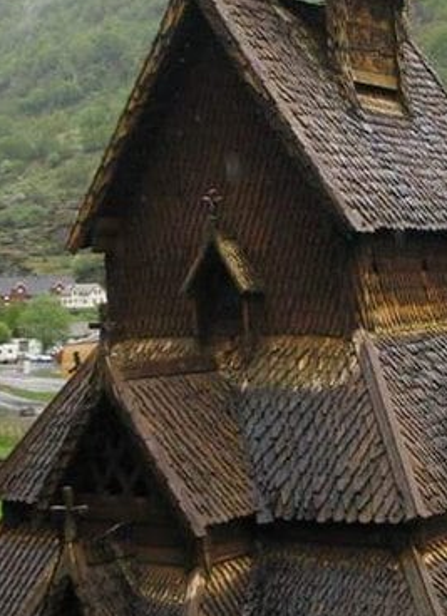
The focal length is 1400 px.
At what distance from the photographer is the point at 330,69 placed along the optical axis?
69.5ft

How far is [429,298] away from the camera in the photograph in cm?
2083

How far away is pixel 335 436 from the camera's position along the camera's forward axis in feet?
60.2

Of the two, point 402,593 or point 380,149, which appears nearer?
point 402,593

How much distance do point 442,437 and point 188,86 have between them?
6360mm

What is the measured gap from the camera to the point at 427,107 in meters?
23.5

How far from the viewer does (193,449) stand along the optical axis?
18327 millimetres

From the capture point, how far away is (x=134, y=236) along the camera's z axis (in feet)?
69.7

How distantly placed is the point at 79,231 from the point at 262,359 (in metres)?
3.64

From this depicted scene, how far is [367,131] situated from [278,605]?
7.21 m

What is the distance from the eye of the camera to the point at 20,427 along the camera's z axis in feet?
246

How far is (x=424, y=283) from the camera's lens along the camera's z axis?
2080 centimetres

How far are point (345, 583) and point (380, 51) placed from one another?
895 centimetres

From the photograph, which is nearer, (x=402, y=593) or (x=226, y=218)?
(x=402, y=593)

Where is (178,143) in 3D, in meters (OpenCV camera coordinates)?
(-0.67, -2.45, 20.74)

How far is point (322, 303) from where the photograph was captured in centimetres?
1928

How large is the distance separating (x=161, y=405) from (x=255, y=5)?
6361 millimetres

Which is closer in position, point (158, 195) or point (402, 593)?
point (402, 593)

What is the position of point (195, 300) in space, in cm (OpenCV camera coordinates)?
(-41, -11, 2027)

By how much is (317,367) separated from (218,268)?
6.98 ft

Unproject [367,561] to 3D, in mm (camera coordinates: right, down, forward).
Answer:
(1817, 3193, 17668)
